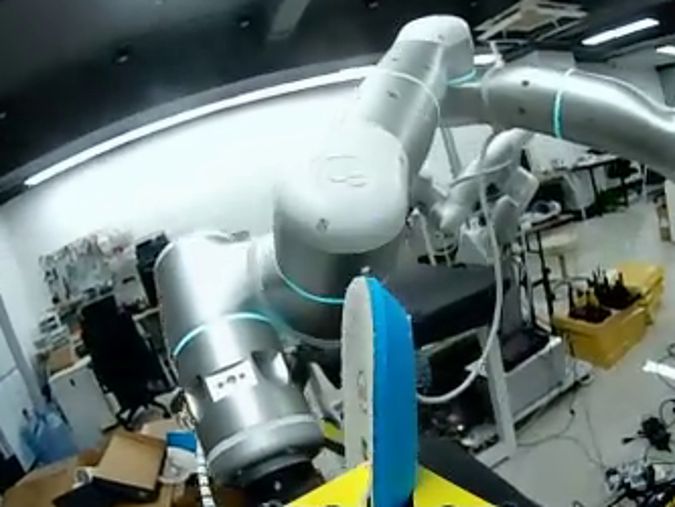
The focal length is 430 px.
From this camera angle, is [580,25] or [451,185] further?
[580,25]

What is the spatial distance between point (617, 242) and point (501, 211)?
120.70 inches

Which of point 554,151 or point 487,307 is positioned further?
point 554,151

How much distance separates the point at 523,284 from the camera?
2.06 metres

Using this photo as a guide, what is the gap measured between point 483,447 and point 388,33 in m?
4.57

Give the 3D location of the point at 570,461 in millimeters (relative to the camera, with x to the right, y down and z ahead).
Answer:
(894, 793, 1337)

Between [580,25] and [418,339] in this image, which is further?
[580,25]

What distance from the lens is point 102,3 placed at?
264.8cm

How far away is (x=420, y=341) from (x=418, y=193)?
1.552ft

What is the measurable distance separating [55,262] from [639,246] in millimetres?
6206

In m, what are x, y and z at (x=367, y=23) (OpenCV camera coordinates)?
(0.270, -2.713, 4.510)

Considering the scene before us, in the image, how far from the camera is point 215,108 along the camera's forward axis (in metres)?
4.44

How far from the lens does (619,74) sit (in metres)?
5.43

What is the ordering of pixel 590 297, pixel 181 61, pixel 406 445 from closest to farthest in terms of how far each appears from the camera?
1. pixel 406 445
2. pixel 590 297
3. pixel 181 61

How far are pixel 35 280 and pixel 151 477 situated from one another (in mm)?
4130

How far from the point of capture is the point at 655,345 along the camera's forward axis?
1.84 meters

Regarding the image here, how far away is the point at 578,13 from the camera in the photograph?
12.696 ft

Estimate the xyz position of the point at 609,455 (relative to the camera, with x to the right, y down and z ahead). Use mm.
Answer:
(1036, 758, 1270)

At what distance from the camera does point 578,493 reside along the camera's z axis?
3.785 feet

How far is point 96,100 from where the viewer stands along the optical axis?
377.1cm

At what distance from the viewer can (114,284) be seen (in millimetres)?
4285

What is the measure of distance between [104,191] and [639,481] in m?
5.07

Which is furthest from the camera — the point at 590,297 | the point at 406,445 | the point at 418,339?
the point at 590,297
